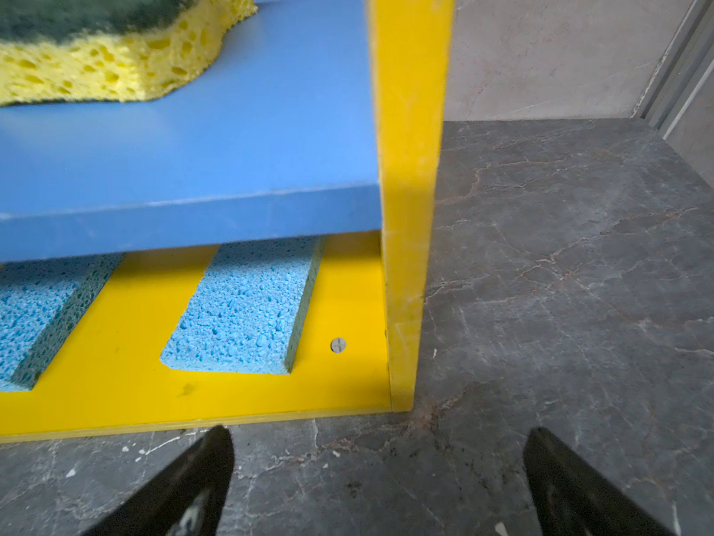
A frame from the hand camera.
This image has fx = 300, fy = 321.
### What left/right and up/down correction puts the blue board at column 245, row 157 dead ahead of the jaws (cm)? Roughly is fine. Don't use digits.
three centimetres left, eight centimetres up

### What distance separates the blue board at column 245, row 157 from the camera (cm)? Roughly is fine. Don't use digits.
seven centimetres

### Relative to where the hand is now, is the blue sponge at column 239, row 326 left or right?
left

### How far to go forward till I'm level with the blue sponge at column 239, row 326 (cm)? Roughly is fine. Don't use digits.
eight centimetres

